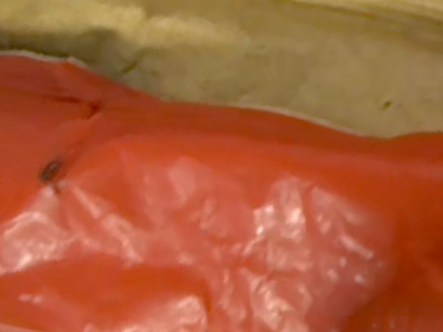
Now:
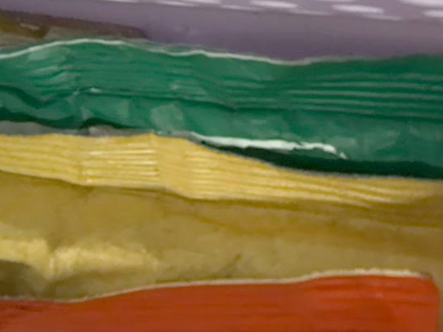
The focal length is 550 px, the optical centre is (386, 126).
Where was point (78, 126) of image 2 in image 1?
out of view
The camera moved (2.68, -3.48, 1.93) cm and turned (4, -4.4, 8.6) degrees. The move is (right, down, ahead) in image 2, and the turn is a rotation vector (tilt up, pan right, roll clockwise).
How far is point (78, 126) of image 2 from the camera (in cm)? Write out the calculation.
In image 1: out of view, so can't triangulate
Estimated depth: about 12.9 cm
